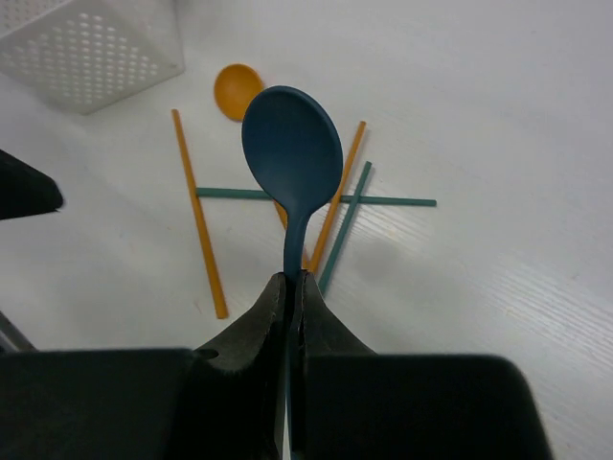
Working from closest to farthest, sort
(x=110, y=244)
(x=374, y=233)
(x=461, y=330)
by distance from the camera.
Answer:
1. (x=461, y=330)
2. (x=374, y=233)
3. (x=110, y=244)

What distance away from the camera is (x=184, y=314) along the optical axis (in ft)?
0.983

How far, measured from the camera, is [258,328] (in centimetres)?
9.0

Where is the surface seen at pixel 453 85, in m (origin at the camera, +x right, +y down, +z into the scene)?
(0.103, -0.104, 0.267)

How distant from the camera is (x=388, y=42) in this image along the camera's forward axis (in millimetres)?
286

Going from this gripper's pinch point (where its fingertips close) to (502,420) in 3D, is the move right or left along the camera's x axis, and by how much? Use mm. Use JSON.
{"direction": "right", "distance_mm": 21}

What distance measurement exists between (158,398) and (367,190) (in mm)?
251

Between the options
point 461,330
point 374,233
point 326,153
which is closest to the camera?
point 326,153

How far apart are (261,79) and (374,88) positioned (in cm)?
9.5

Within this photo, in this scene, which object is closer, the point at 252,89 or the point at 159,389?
the point at 159,389

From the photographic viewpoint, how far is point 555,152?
24.1 centimetres

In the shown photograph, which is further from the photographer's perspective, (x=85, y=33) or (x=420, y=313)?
(x=85, y=33)

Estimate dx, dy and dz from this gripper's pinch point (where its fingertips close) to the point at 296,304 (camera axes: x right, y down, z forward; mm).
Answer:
(2, 1, -40)

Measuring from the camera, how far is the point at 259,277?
0.286 m

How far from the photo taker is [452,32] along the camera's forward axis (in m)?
0.273

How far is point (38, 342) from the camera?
0.338 metres

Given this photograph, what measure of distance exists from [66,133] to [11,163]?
26.1 centimetres

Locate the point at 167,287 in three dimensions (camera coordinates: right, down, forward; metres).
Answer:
(-0.115, 0.044, 0.308)

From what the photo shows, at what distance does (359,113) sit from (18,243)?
13.53 inches

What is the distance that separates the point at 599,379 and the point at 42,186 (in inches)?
11.86

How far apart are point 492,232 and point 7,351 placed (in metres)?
0.425

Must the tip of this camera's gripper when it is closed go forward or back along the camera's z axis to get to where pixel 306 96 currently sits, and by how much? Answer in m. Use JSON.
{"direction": "back", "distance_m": 0.022}

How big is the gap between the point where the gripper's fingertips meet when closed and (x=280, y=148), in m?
0.052

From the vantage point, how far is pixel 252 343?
0.263 ft

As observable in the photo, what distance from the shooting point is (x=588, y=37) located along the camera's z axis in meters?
0.246

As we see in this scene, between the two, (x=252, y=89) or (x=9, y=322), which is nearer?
(x=252, y=89)

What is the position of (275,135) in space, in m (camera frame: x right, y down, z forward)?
(-0.012, -0.034, 0.134)
